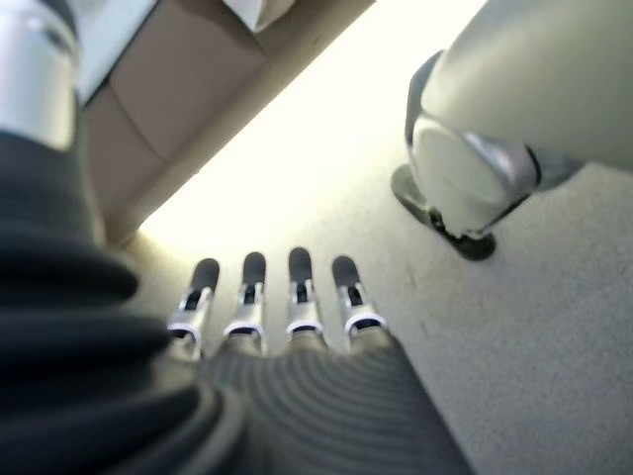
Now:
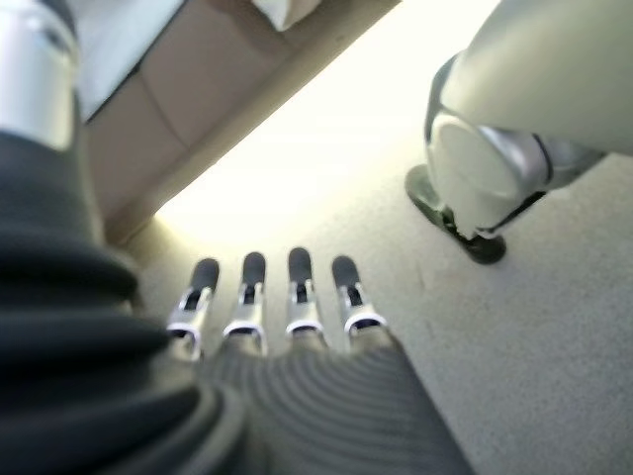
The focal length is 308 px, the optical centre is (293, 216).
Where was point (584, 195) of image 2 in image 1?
[570, 185]
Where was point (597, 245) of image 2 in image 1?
[587, 236]
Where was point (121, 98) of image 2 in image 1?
[93, 112]
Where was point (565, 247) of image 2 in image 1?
[554, 239]
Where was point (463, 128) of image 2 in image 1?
[445, 134]
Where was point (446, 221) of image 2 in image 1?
[434, 220]
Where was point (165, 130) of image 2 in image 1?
[141, 142]
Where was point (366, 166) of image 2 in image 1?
[352, 167]
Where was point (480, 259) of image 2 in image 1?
[470, 256]
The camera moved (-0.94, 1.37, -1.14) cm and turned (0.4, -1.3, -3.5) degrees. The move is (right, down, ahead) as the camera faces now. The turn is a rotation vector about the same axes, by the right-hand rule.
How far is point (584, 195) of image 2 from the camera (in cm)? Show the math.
Match in image 1: (570, 185)
Lens distortion: too large to triangulate
Depth ≈ 42.1 cm
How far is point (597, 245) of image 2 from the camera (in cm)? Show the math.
Match in image 1: (587, 236)
Lens distortion: too large to triangulate
Depth ≈ 41.1 cm
